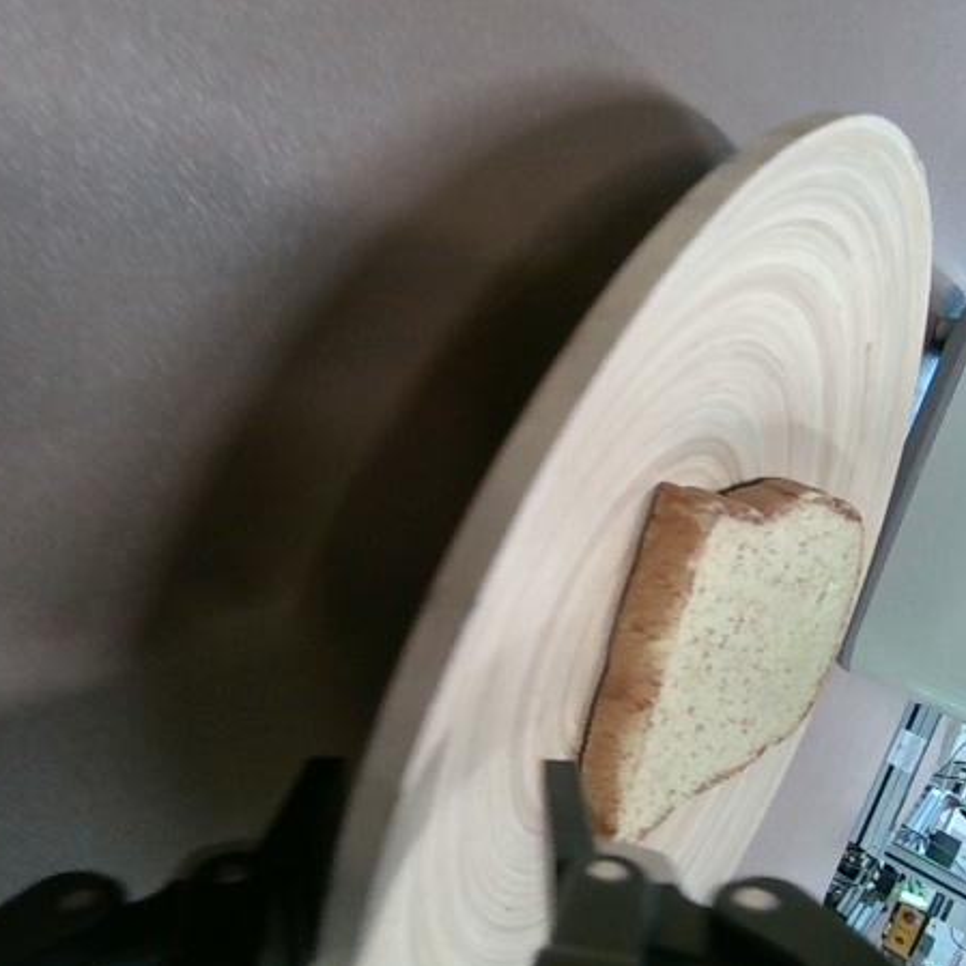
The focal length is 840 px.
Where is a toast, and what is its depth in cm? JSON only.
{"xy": [739, 644], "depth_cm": 25.5}
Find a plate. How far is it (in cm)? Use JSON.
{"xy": [747, 364], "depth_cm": 22.2}
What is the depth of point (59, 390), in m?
0.110
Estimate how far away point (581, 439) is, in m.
0.142
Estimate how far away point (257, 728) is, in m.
0.162
